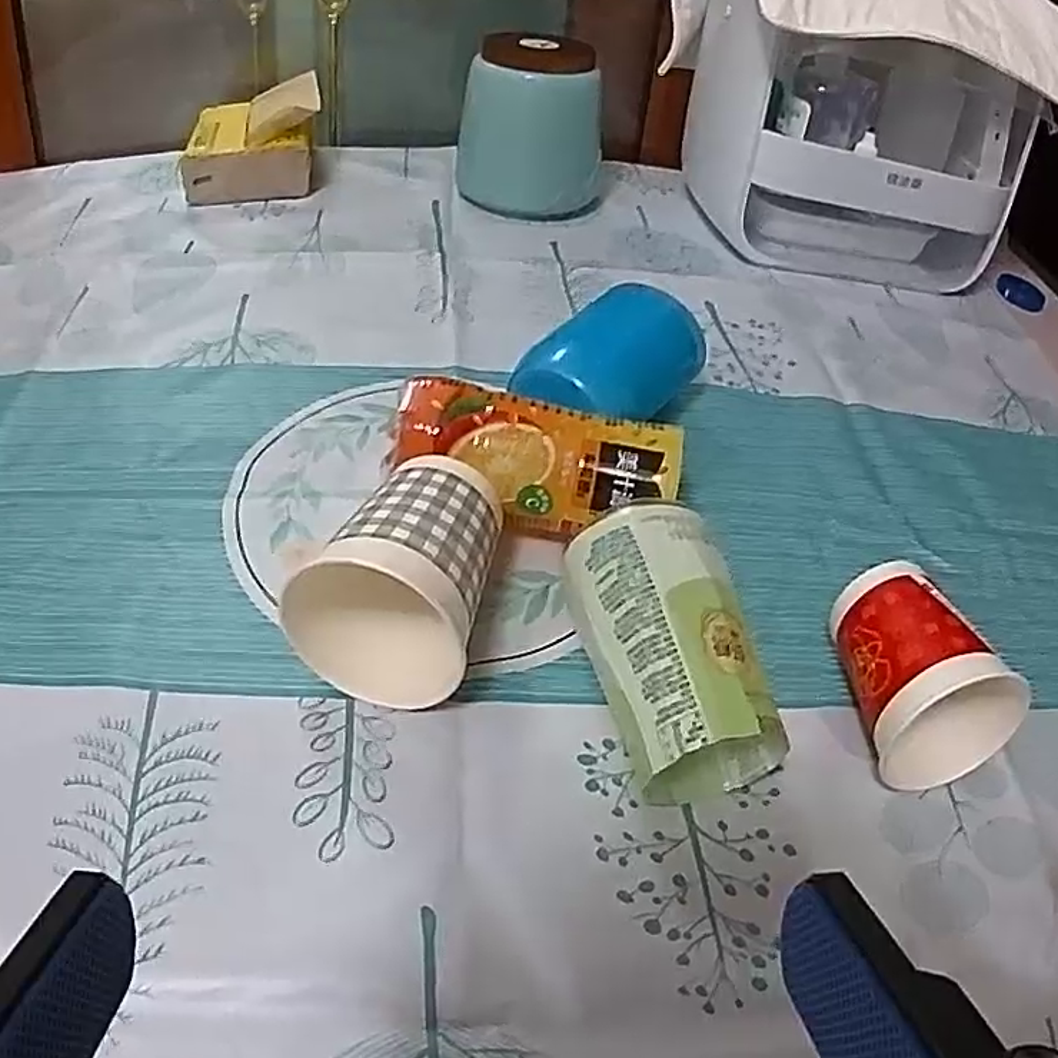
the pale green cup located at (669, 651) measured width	5.9 centimeters.
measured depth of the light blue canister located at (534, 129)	56.5 centimeters.
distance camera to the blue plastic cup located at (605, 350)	41.7 centimeters.
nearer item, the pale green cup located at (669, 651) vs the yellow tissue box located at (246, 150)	The pale green cup.
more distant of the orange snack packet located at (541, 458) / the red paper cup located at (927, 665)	The orange snack packet.
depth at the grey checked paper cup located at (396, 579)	29.7 centimeters.
